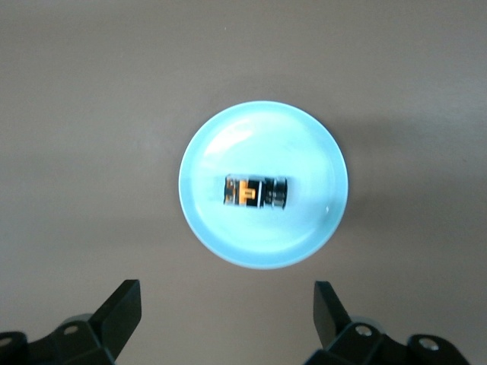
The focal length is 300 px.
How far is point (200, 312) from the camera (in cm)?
37.5
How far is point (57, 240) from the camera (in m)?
0.379
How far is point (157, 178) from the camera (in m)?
0.352
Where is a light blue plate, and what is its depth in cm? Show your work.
Location: (262, 138)
Opposite edges: (179, 185), (347, 185)
Size in pixels = 347 - 179 = 168 px
True size ~ 18.5 cm
Distance = focal length * true size / size in pixels = 300 * 18.5 / 168 = 33.0 cm
